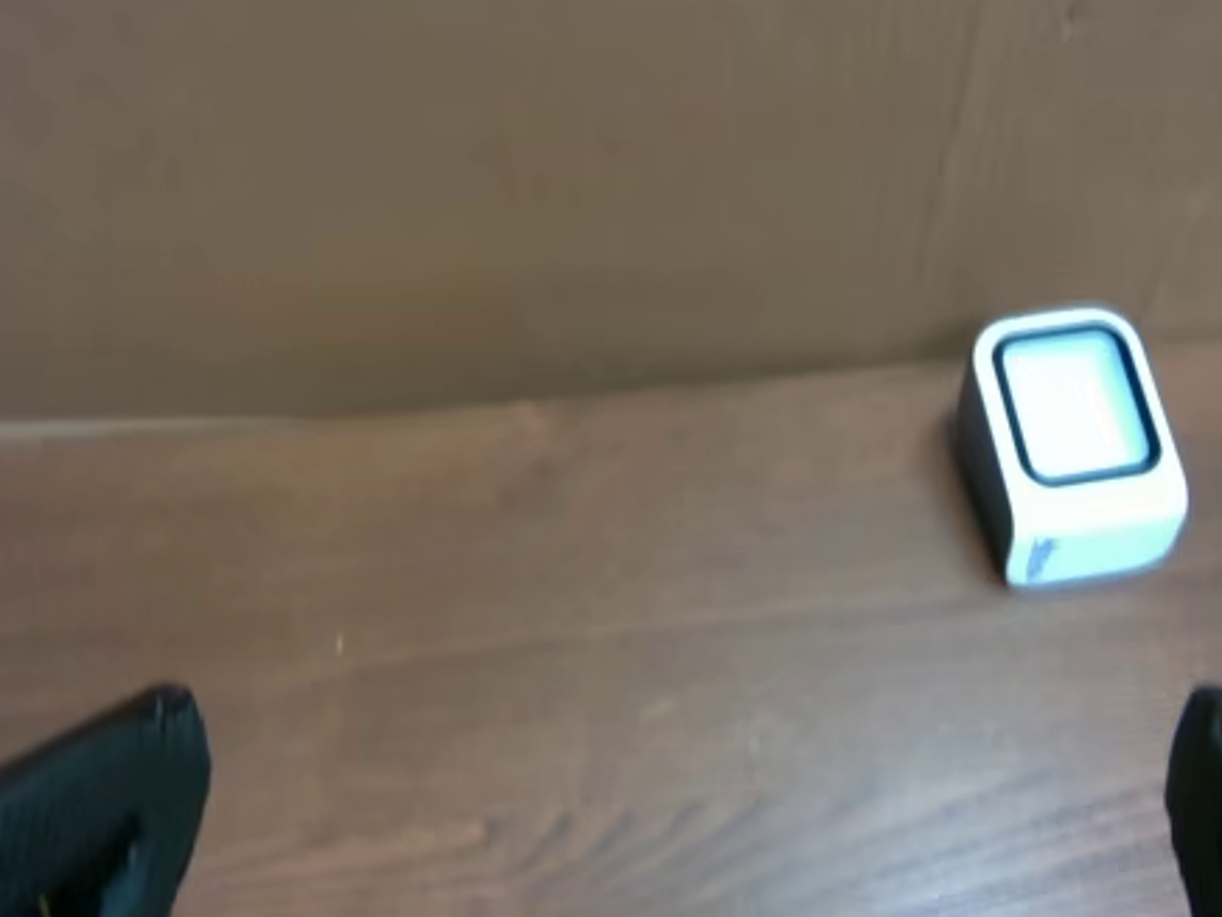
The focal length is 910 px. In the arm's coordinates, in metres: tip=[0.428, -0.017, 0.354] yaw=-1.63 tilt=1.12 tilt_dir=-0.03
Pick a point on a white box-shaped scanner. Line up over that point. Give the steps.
White box-shaped scanner: pixel (1066, 438)
Going straight down, the gripper lands: below the image
Error right in the image: about 0.185 m
Error up in the image: about 0.242 m
Image right, in the arm's axes = (cos(yaw), sin(yaw)) = (cos(-1.63), sin(-1.63)) = (-0.059, -0.998)
Image up, in the arm's axes = (-sin(yaw), cos(yaw)) = (0.998, -0.059)
Move = error right * image right + error up * image up = 0.185 * (-0.059, -0.998) + 0.242 * (0.998, -0.059) = (0.231, -0.199) m
Target = tip + move = (0.428, -0.017) + (0.231, -0.199) = (0.659, -0.216) m
Distance to move = sqrt(0.231^2 + (-0.199)^2) = 0.305 m
Lined up before moving (within 0.02 m)? 0.305 >= 0.02, so no
